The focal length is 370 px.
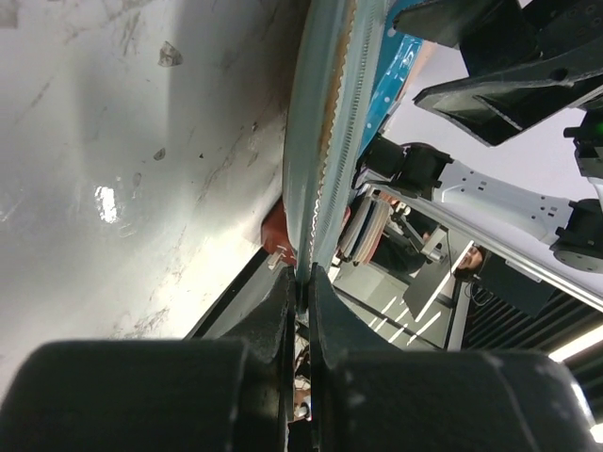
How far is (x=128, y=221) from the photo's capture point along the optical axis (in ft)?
0.426

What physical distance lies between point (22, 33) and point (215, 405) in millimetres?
77

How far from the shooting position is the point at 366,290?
5.195 meters

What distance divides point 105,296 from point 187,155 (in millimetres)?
63

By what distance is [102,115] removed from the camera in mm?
94

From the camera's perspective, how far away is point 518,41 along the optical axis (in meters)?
0.261

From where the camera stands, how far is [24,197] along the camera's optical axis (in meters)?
0.086

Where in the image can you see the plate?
(325,141)

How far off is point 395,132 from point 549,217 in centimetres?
50.3

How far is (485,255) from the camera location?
1.219m

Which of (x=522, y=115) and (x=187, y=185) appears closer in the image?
(x=187, y=185)

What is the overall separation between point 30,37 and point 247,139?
0.120 metres

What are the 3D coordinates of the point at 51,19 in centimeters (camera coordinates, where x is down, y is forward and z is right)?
(-4.0, 7.1, -5.0)

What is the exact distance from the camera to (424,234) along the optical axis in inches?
51.21

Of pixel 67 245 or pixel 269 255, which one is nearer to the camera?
pixel 67 245

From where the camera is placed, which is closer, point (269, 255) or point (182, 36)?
point (182, 36)

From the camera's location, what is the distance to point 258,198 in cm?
25.7

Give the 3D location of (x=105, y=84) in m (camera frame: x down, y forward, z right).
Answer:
(-0.035, 0.090, -0.050)
